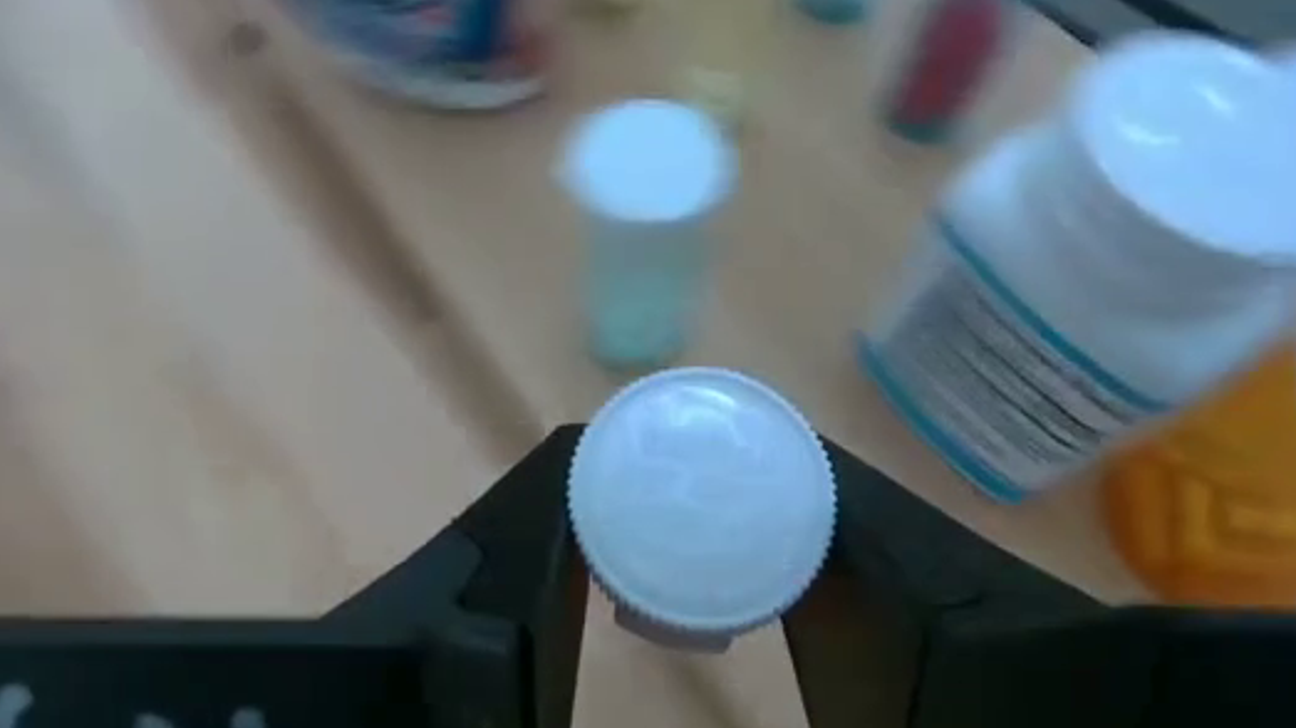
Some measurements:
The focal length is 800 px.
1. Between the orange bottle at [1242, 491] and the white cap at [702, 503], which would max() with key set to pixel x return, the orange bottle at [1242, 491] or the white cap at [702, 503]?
The orange bottle
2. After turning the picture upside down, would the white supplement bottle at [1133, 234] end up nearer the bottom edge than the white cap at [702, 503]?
Yes
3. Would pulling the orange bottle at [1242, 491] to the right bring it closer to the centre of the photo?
No
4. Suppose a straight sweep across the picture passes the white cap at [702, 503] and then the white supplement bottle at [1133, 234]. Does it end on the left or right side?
Right
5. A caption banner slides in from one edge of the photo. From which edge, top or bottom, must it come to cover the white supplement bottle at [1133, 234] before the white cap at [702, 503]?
Top
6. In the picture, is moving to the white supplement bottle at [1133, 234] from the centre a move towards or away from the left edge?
Away from
